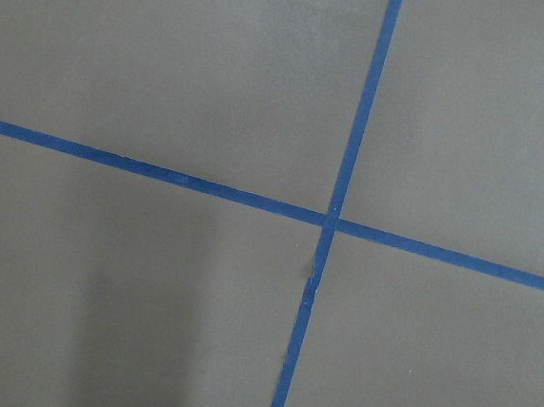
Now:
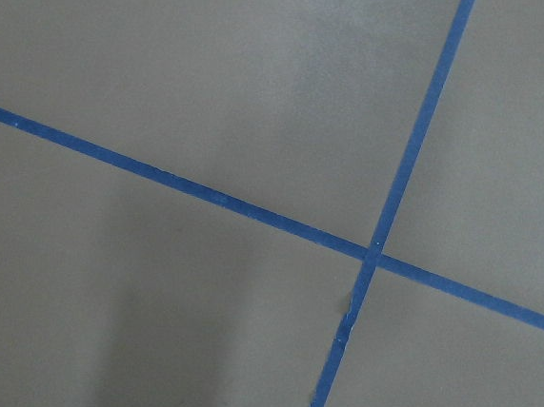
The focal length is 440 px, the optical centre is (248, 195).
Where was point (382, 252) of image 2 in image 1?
[339, 217]
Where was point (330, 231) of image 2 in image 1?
[289, 201]
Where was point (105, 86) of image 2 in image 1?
[57, 77]
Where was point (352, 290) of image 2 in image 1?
[313, 255]
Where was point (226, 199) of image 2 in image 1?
[187, 179]
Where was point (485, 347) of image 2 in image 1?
[440, 297]
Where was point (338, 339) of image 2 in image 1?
[304, 301]
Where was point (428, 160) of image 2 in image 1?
[377, 126]
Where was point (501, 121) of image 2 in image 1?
[443, 82]
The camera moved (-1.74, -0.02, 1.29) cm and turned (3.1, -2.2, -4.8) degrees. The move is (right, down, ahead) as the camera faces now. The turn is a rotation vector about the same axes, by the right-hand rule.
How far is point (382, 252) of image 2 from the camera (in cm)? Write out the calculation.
Same point in image 1: (339, 217)
Lens distortion: small
Corrected for the turn = (339, 217) rotated by (-3.1, 2.2, 4.8) degrees = (354, 250)
Disparity in x = 354 - 382 = -28 px
Pixels from centre = 354 - 248 = 106 px
Depth = (focal length · move right - pixels from centre · move ahead) / disparity = (440 · (-1.74) - 106 · 1.29) / (-28) = (-765.6 - 136.74) / (-28) = -902.34 / (-28) = 32.2 cm
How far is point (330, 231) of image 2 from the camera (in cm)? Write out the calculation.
Same point in image 1: (289, 201)
Lens distortion: small
Corrected for the turn = (289, 201) rotated by (-3.1, 2.2, 4.8) degrees = (305, 229)
Disparity in x = 305 - 330 = -25 px
Pixels from centre = 305 - 248 = 57 px
Depth = (focal length · move right - pixels from centre · move ahead) / disparity = (440 · (-1.74) - 57 · 1.29) / (-25) = (-765.6 - 73.53) / (-25) = -839.13 / (-25) = 33.6 cm
